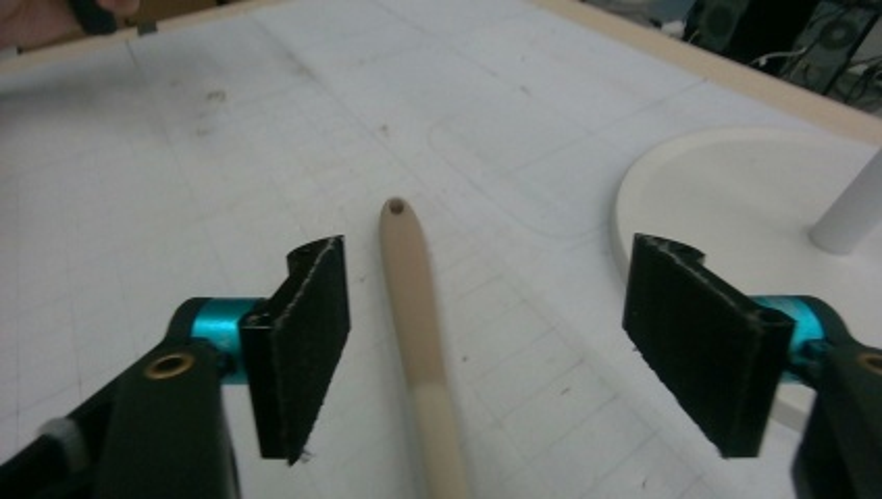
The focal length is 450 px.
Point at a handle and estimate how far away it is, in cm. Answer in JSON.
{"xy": [417, 302], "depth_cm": 21.5}
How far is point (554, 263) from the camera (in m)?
0.231
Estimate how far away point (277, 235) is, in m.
0.256
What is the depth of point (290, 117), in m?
0.347
